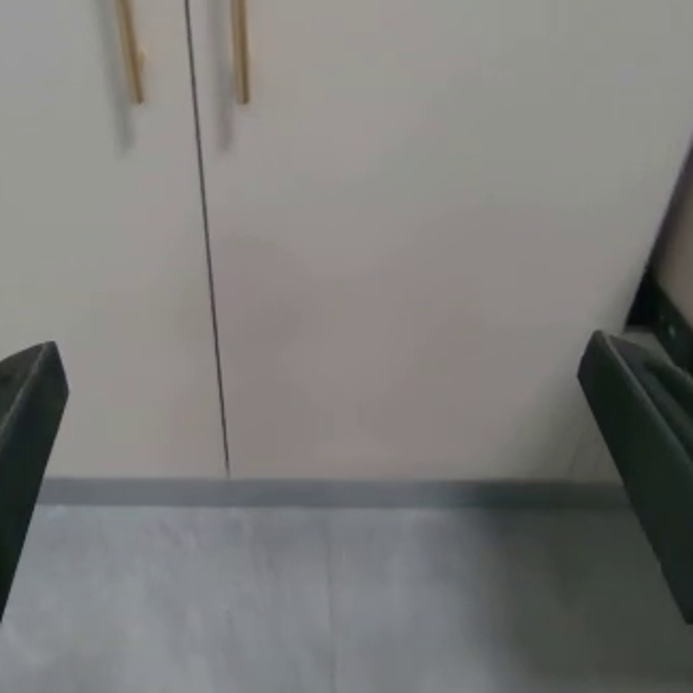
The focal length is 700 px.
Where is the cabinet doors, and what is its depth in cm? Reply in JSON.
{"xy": [406, 192], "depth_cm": 60.3}
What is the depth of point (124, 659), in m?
0.791
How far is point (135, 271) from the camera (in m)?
0.656
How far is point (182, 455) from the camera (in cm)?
82.6
